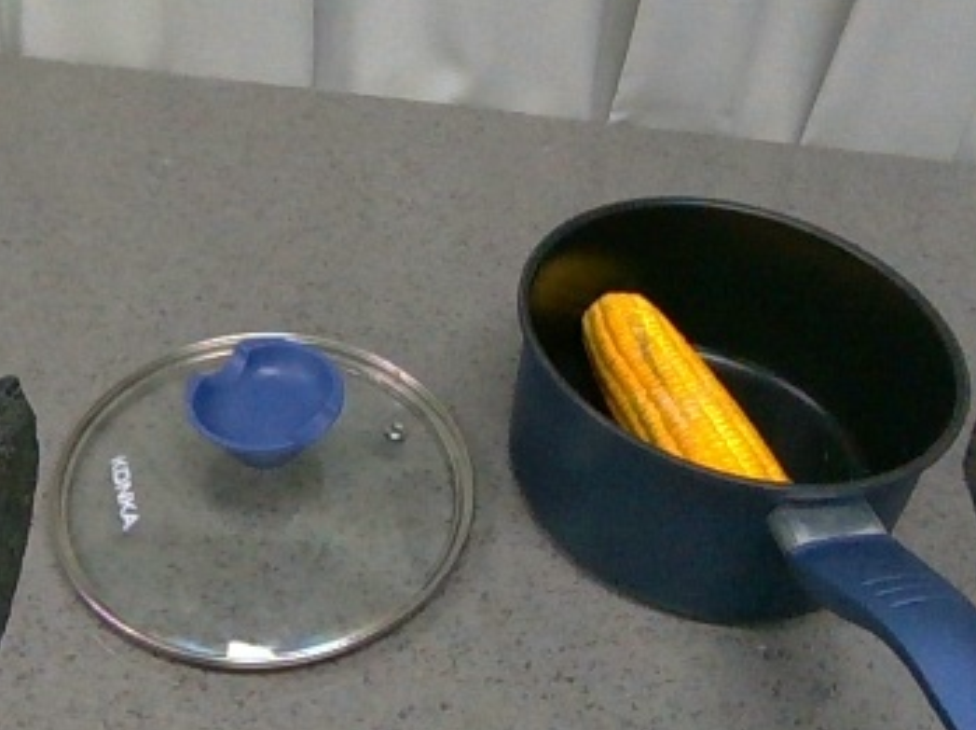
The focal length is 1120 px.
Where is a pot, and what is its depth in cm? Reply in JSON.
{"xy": [823, 339], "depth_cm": 49.1}
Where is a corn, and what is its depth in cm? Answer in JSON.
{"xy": [661, 392], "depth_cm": 43.2}
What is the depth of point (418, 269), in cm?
58.8
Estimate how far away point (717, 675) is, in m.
0.398
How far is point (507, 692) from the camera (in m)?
0.387
